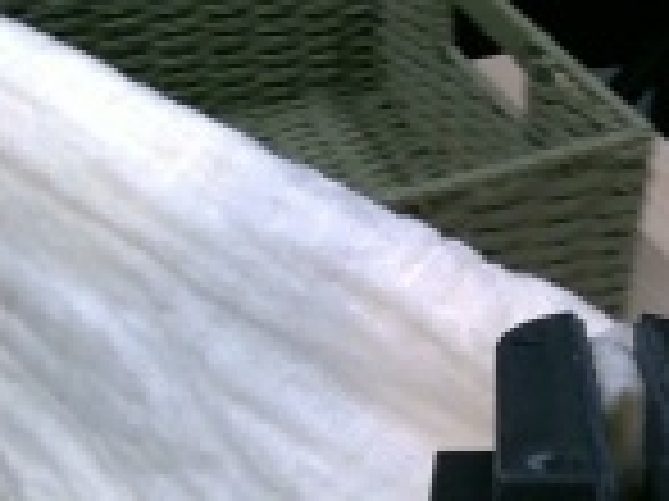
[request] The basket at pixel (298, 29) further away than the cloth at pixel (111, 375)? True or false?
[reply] true
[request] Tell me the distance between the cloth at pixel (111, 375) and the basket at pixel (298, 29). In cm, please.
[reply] Close to 44.2 cm.
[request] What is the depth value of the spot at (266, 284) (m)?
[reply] About 0.134 m from the camera.
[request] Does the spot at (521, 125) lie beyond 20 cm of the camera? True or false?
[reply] true
